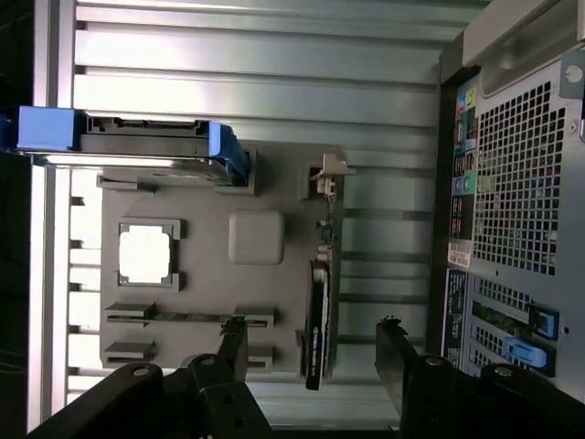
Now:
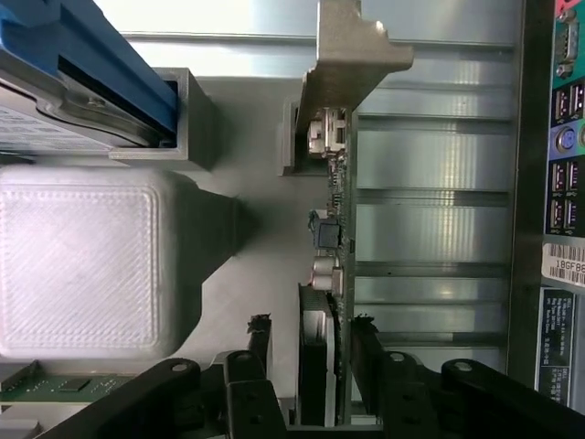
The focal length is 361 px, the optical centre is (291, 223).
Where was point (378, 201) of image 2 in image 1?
[355, 216]
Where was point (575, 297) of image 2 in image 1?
[467, 274]
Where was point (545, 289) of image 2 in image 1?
[449, 269]
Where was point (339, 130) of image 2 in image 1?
[332, 186]
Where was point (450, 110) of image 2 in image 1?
[399, 163]
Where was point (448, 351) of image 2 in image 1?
[396, 306]
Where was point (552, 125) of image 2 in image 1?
[454, 176]
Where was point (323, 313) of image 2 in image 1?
[322, 270]
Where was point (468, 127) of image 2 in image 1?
[409, 173]
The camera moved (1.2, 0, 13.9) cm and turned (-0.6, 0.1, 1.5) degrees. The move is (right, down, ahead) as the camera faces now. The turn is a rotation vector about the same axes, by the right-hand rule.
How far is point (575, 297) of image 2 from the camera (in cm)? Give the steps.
In image 1: (467, 274)
Lens distortion: small
Corrected for the turn = (467, 274) rotated by (0.6, -0.1, -1.5) degrees = (467, 266)
Parallax in x = 467 - 575 = -108 px
Pixels from centre = 467 - 291 = 176 px
Depth = (focal length × move right - pixels from centre × move ahead) / parallax = (361 × 1.2 - 176 × 13.9) / (-108) = (433.2 - 2446.4) / (-108) = -2013.2 / (-108) = 18.6 cm
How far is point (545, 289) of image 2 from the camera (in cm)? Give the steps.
In image 1: (449, 269)
Lens distortion: small
Corrected for the turn = (449, 269) rotated by (0.6, -0.1, -1.5) degrees = (449, 261)
Parallax in x = 449 - 545 = -96 px
Pixels from centre = 449 - 291 = 158 px
Depth = (focal length × move right - pixels from centre × move ahead) / parallax = (361 × 1.2 - 158 × 13.9) / (-96) = (433.2 - 2196.2) / (-96) = -1763 / (-96) = 18.4 cm
